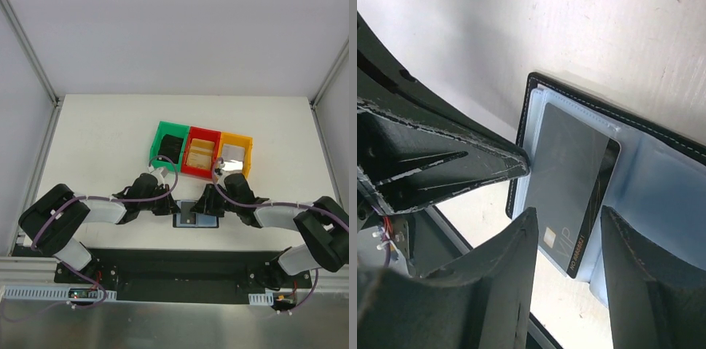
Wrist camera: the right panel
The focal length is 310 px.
<question>Estimate the left/right move needed to align the gripper with the dark grey credit card at pixel x=568, y=164. Measure in cm. Answer in JSON. Positive means right.</question>
<answer>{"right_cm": -0.1}</answer>
<question>Along the approach axis, how far is the dark grey credit card at pixel x=568, y=164 ahead of the jaws (cm)? Answer in JSON.</question>
<answer>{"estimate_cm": 3.2}</answer>
<question>to reach the open black folding card holder at pixel x=699, y=212 do the jaws go right? Answer in JSON.</question>
<answer>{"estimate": true}</answer>
